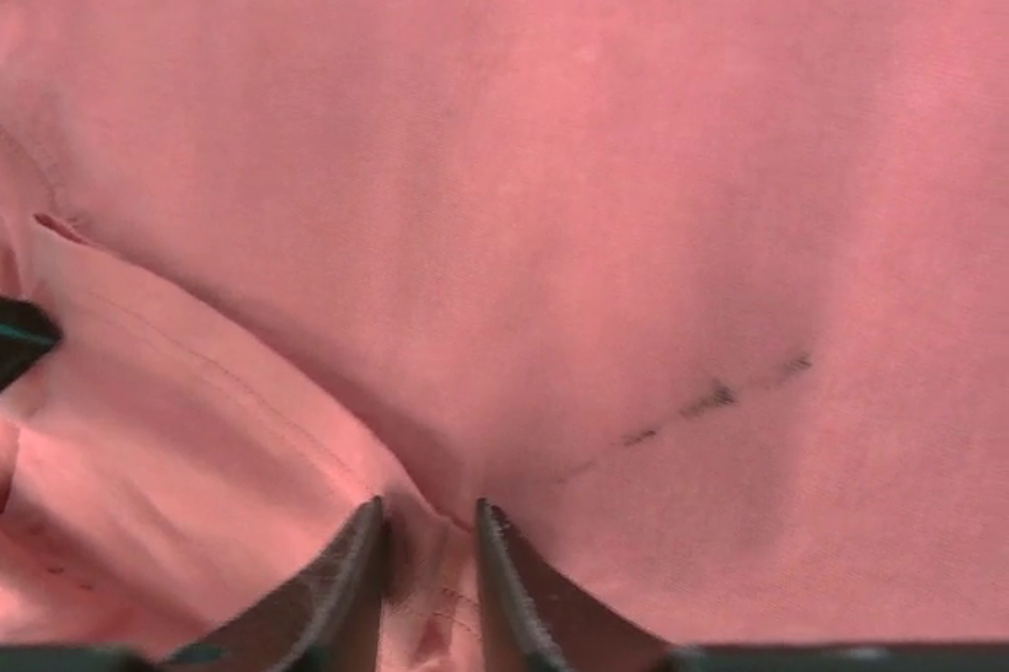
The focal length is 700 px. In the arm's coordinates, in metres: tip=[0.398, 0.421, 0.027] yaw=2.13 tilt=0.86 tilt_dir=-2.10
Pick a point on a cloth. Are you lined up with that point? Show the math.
Cloth: pixel (644, 270)
Where the gripper would land if it went straight down: (433, 518)
Gap right in the image ≈ 0.043 m
Gap up in the image ≈ 0.051 m
Image right, in the arm's axes = (cos(yaw), sin(yaw)) = (cos(2.13), sin(2.13)) = (-0.531, 0.848)
Image up, in the arm's axes = (-sin(yaw), cos(yaw)) = (-0.848, -0.531)
Move = gap right × image right + gap up × image up = 0.043 × (-0.531, 0.848) + 0.051 × (-0.848, -0.531) = (-0.066, 0.009) m
New position = tip + move = (0.398, 0.421) + (-0.066, 0.009) = (0.332, 0.430) m
Length of the move = √((-0.066)² + 0.009²) = 0.067 m
Lined up (within 0.02 m)? 0.067 ≥ 0.02, so no
